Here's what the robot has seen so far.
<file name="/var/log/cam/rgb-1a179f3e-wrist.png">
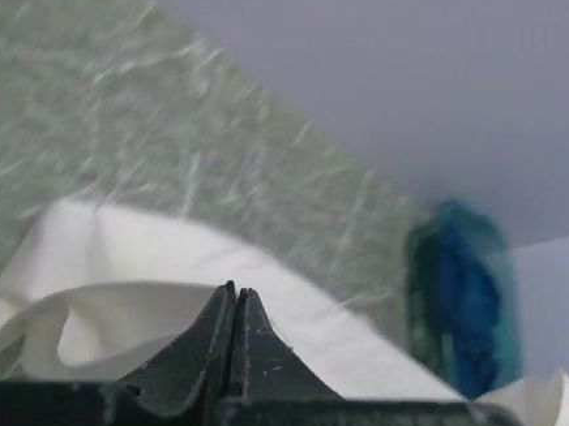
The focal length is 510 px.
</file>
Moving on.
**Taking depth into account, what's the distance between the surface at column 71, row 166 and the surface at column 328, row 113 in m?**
0.405 meters

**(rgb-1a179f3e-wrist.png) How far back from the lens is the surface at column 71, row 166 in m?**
0.504 meters

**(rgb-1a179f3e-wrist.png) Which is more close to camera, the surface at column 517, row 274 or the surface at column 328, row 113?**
the surface at column 328, row 113

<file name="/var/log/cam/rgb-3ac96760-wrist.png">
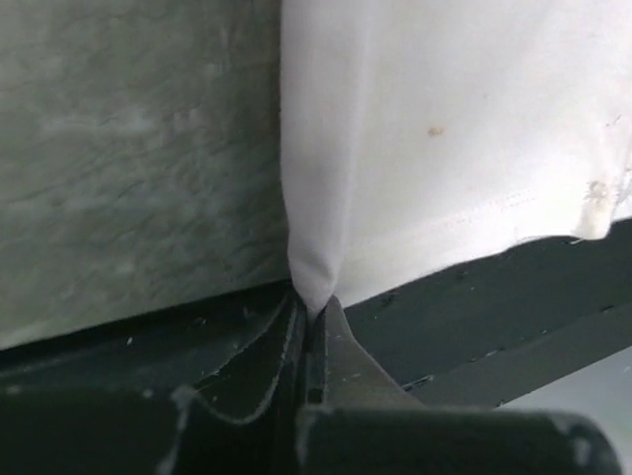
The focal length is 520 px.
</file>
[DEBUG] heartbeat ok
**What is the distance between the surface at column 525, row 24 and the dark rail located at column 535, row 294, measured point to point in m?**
0.126 meters

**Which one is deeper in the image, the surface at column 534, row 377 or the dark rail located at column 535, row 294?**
the surface at column 534, row 377

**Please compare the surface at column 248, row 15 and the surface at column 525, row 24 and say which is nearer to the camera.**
the surface at column 248, row 15

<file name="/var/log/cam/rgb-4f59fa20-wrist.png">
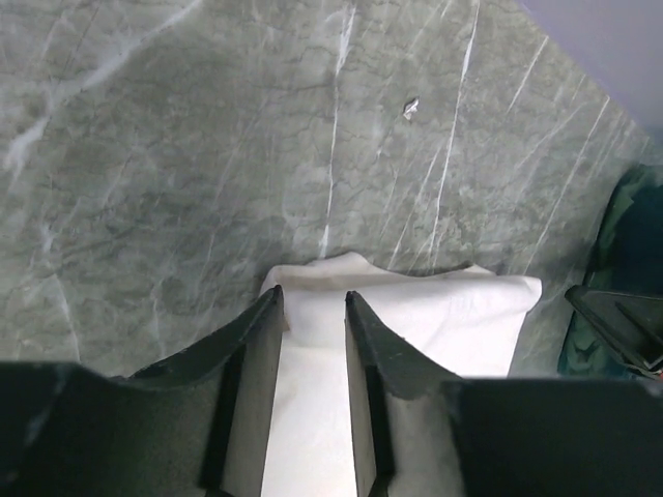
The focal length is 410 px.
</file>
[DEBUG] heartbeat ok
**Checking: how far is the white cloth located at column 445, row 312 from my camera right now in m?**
0.260 meters

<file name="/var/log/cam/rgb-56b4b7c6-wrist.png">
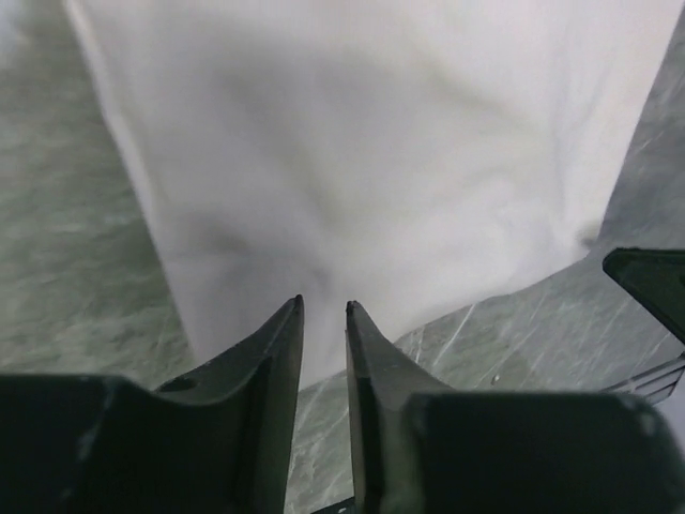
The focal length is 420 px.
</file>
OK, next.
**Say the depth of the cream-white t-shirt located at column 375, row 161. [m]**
0.171 meters

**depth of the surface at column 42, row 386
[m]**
0.033 meters

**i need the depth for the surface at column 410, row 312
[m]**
0.222 meters

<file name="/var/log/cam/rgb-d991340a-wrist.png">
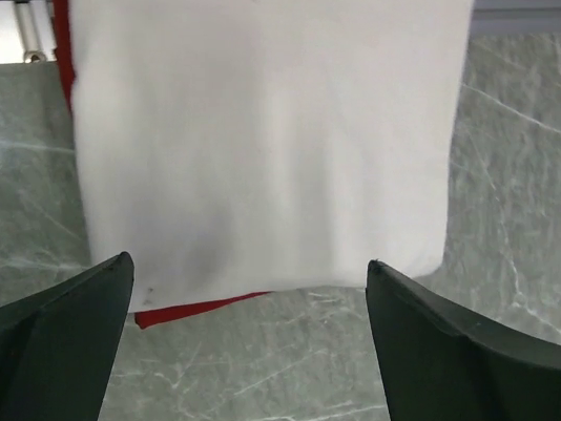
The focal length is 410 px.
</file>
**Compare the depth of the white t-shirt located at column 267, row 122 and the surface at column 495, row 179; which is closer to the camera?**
the white t-shirt located at column 267, row 122

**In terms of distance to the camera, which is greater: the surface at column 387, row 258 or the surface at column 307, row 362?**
the surface at column 307, row 362

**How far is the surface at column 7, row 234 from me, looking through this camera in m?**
0.259 meters

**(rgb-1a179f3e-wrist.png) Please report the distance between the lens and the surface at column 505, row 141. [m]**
0.768 meters

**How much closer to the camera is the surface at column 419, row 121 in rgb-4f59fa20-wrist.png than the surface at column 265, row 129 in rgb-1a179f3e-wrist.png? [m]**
0.473 meters

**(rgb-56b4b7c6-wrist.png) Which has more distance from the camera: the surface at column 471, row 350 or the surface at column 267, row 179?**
the surface at column 471, row 350

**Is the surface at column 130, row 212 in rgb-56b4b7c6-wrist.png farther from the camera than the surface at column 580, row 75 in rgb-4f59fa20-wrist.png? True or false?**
false

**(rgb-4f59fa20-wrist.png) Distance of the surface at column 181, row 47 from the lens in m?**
0.156 meters

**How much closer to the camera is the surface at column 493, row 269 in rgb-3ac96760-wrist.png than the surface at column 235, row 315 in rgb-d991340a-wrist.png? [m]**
0.153 meters

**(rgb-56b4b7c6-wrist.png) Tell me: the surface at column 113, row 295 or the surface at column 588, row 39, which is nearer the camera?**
the surface at column 113, row 295

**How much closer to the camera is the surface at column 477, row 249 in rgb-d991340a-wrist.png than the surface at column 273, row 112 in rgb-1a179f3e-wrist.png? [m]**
0.269 meters

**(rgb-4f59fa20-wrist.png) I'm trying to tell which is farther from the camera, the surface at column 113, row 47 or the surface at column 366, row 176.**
the surface at column 366, row 176

